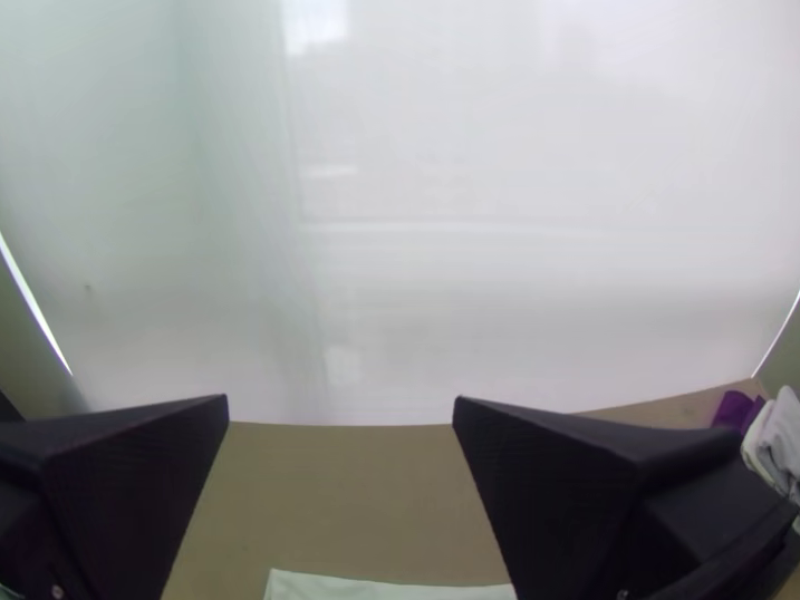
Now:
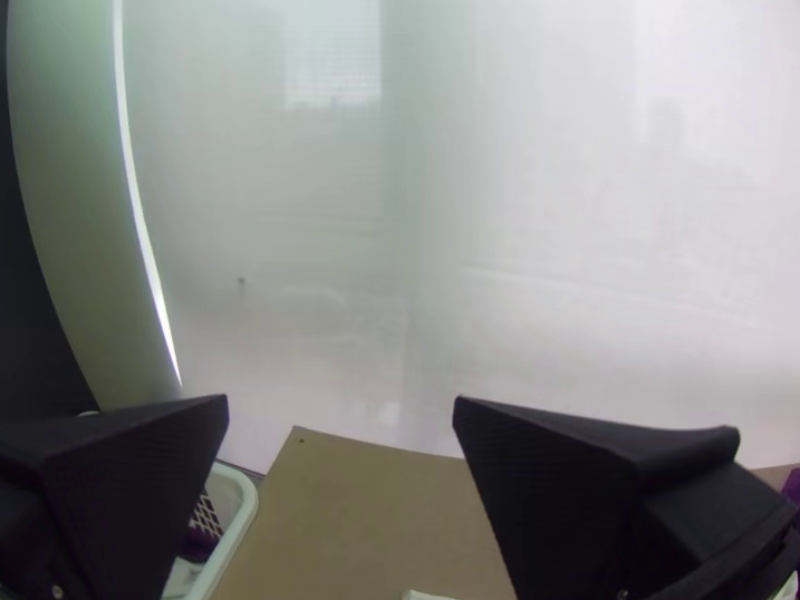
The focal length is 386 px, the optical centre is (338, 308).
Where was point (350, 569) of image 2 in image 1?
[218, 552]
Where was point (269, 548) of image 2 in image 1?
hidden
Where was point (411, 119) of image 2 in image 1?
[192, 92]
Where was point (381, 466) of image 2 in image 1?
[239, 444]
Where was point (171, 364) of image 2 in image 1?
[63, 371]
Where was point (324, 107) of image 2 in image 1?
[113, 101]
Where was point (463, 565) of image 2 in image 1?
[326, 540]
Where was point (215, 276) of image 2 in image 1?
[68, 283]
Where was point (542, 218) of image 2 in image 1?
[352, 162]
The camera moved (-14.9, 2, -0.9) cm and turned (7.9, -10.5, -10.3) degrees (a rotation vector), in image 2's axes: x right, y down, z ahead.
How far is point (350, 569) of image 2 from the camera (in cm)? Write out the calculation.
Match in image 1: (218, 552)
Lens distortion: too large to triangulate
Estimated depth ~ 37.8 cm
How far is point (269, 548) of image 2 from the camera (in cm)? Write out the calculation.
Match in image 1: hidden, so can't triangulate
Estimated depth ~ 40.5 cm
